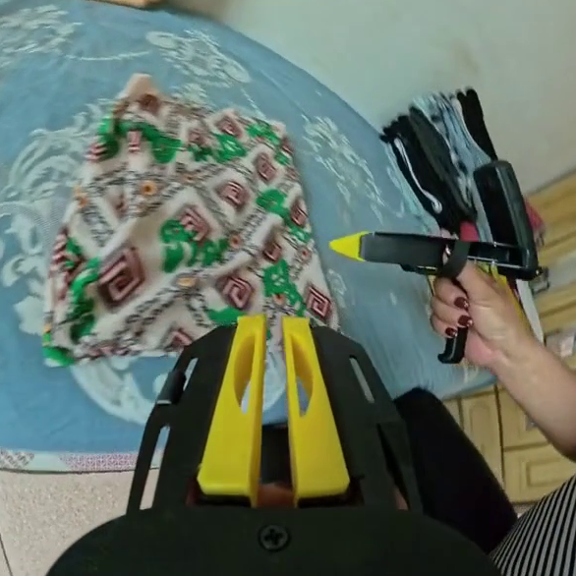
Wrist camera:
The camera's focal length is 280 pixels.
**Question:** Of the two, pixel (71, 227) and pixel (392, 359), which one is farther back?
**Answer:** Pixel (392, 359), it's more distant.

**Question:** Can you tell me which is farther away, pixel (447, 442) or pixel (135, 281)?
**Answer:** The more distant is pixel (447, 442).

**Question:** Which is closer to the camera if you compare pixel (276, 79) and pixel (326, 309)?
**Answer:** That's pixel (326, 309).

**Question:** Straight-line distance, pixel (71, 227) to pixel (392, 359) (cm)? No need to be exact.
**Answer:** They're about 43 centimetres apart.

